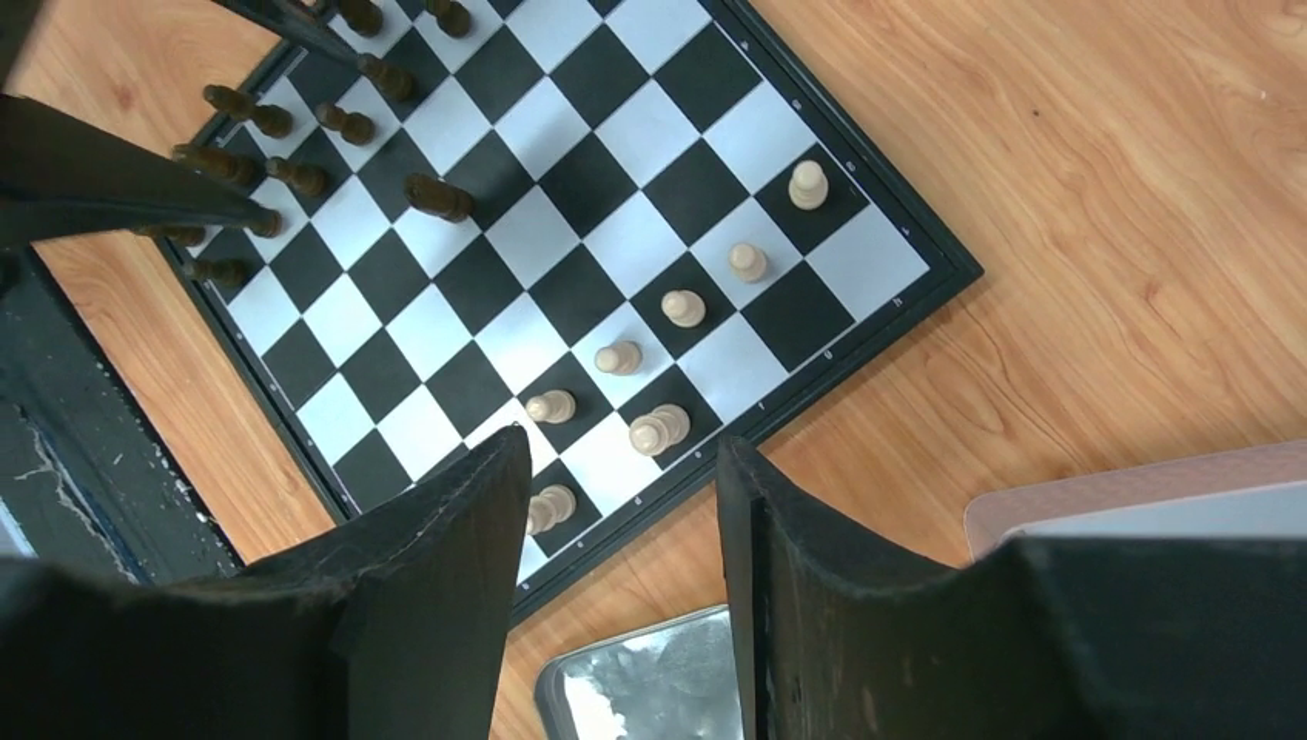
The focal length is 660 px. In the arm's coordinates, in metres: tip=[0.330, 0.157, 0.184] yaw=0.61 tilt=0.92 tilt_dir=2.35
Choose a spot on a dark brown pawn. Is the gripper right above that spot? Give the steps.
Dark brown pawn: pixel (438, 199)
Spot straight below the gripper: (707, 413)
Error right in the picture ≈ -0.118 m
Error up in the picture ≈ 0.096 m
Picture right, in the arm's axes = (cos(yaw), sin(yaw)) = (cos(0.61), sin(0.61)) = (0.820, 0.573)
Picture up, in the arm's axes = (-sin(yaw), cos(yaw)) = (-0.573, 0.820)
Move = error right × picture right + error up × picture up = -0.118 × (0.820, 0.573) + 0.096 × (-0.573, 0.820) = (-0.152, 0.011) m
Goal = tip + move = (0.330, 0.157) + (-0.152, 0.011) = (0.178, 0.168) m
Length of the move = √((-0.152)² + 0.011²) = 0.152 m
Lined up (within 0.02 m)? 0.152 ≥ 0.02, so no
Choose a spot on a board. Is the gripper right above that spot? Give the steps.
Board: pixel (623, 119)
Spot straight below the gripper: (707, 413)
Error right in the picture ≈ -0.037 m
Error up in the picture ≈ 0.133 m
Picture right, in the arm's axes = (cos(yaw), sin(yaw)) = (cos(0.61), sin(0.61)) = (0.820, 0.573)
Picture up, in the arm's axes = (-sin(yaw), cos(yaw)) = (-0.573, 0.820)
Move = error right × picture right + error up × picture up = -0.037 × (0.820, 0.573) + 0.133 × (-0.573, 0.820) = (-0.107, 0.088) m
Goal = tip + move = (0.330, 0.157) + (-0.107, 0.088) = (0.223, 0.245) m
Length of the move = √((-0.107)² + 0.088²) = 0.139 m
Lined up (within 0.02 m)? 0.139 ≥ 0.02, so no
